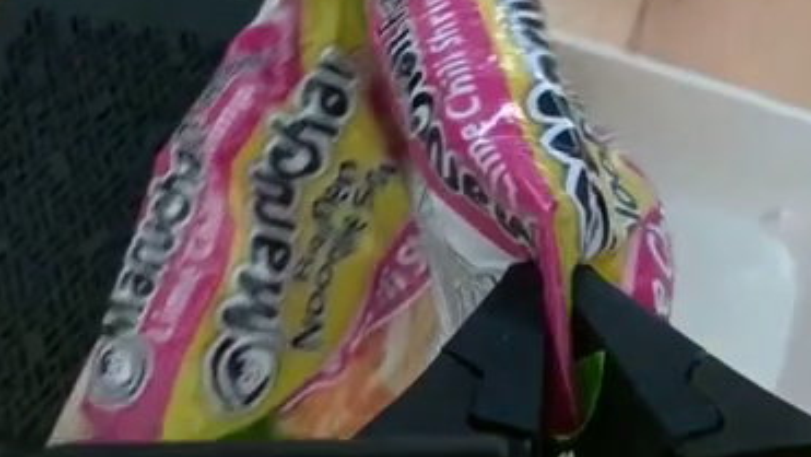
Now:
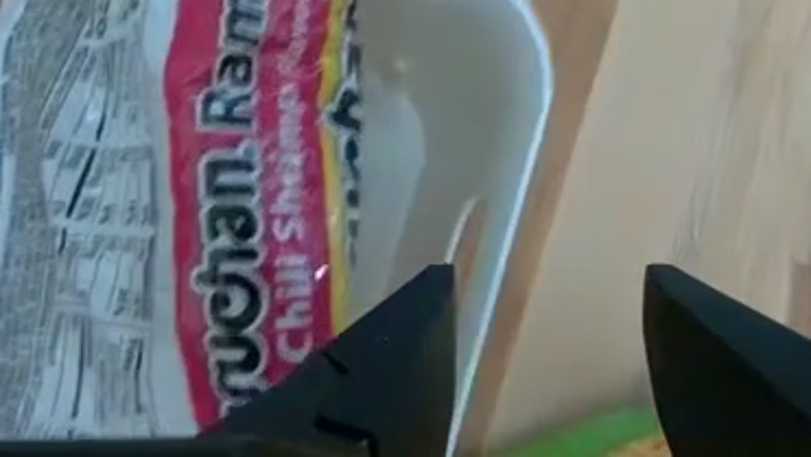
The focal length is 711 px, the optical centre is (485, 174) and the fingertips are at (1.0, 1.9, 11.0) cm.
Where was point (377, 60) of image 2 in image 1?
[756, 210]
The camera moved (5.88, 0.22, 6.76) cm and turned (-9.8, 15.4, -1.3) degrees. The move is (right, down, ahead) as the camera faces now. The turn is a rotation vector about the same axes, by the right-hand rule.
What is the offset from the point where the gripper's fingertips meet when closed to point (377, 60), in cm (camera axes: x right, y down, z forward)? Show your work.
Same point in image 1: (756, 210)
Lens distortion: small
Corrected for the turn = (756, 210) rotated by (9.8, -15.4, 1.3) degrees = (554, 92)
Parallax in x = 554 - 377 = 177 px
Pixels from centre = 554 - 485 = 69 px
Depth = (focal length × move right - pixels from centre × move ahead) / parallax = (711 × 5.88 - 69 × 6.76) / 177 = (4180.68 - 466.44) / 177 = 3714.24 / 177 = 21.0 cm
Right of the camera = (x - centre x) × depth / focal length = (377 - 485) × 21.0 / 711 = -3.2 cm
Down from the camera = (y - centre y) × depth / focal length = (60 - 174) × 21.0 / 711 = -3.4 cm
From the fingertips = (right, down, depth) - fingertips = (-3.2, -3.4, 21.0) - (1.0, 1.9, 11.0) = (-4.2, -5.3, 10.0) cm
If I closed now, would that point be between the fingertips? no
